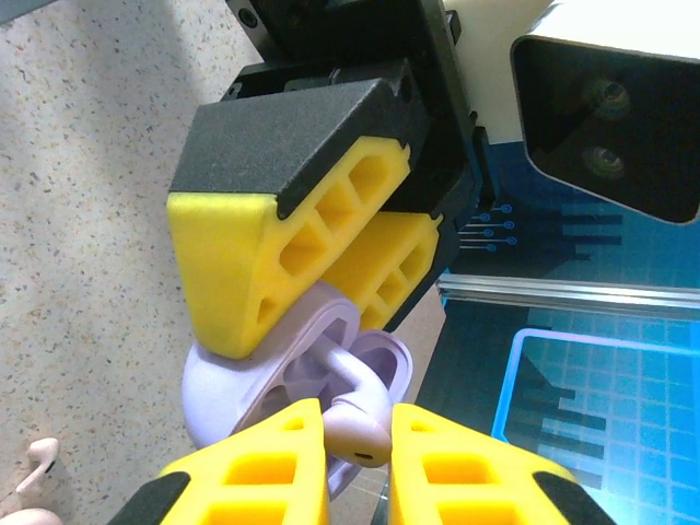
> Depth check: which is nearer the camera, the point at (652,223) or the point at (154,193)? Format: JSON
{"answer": "point at (154,193)"}
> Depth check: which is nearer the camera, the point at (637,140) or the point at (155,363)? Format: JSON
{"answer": "point at (637,140)"}
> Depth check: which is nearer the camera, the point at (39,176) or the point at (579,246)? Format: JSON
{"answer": "point at (39,176)"}
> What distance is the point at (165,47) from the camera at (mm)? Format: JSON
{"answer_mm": 320}
